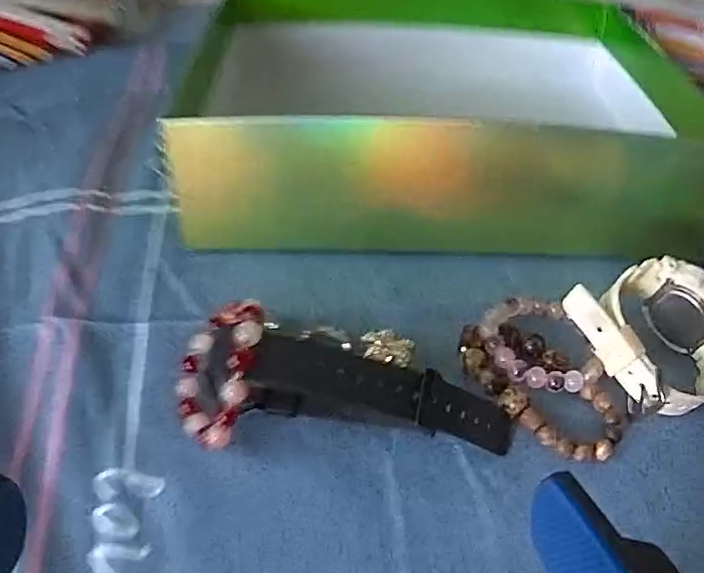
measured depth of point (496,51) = 416 mm.
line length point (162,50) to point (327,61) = 138 mm.
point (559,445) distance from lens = 216 mm.
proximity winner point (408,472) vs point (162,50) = Point (408,472).
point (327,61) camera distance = 418 mm.
